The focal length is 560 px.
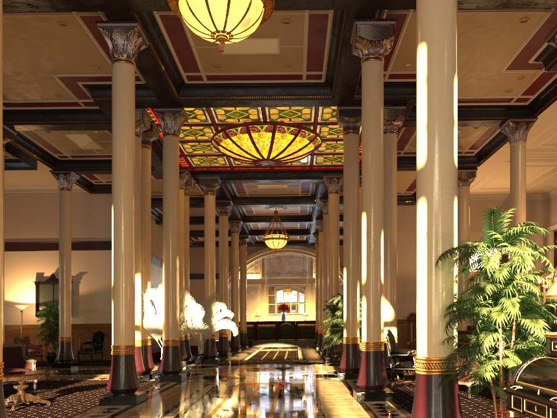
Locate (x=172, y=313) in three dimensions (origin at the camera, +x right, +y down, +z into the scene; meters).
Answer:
(-2.28, 2.25, 12.12)

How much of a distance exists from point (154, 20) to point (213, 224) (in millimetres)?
8901

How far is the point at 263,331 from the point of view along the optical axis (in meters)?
30.6

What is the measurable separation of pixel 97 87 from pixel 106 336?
10.8 m

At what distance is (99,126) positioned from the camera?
14.1m

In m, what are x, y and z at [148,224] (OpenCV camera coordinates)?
(-3.02, 0.38, 13.43)

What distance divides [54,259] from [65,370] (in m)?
6.33

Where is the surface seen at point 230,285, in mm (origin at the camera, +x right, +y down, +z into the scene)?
(-2878, 4599, 33975)

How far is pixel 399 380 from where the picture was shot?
10.6 metres

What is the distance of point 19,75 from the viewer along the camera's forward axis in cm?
1214

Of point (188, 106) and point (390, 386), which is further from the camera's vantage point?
point (188, 106)

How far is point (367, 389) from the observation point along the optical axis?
8.41 m

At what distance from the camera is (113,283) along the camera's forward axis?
8.88 meters

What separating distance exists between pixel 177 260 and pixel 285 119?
14.6ft

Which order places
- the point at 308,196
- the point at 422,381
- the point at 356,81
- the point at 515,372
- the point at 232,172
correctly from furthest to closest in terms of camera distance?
the point at 308,196 > the point at 232,172 > the point at 356,81 > the point at 422,381 > the point at 515,372

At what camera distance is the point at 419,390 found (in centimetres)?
459

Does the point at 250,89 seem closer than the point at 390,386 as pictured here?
No

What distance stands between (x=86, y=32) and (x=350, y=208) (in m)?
5.96

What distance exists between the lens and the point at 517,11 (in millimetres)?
9716

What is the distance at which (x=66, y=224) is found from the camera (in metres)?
17.5

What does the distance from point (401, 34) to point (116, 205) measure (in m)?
5.62

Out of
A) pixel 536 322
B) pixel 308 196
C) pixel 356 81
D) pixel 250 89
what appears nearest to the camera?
pixel 536 322

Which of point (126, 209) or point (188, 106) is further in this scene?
point (188, 106)
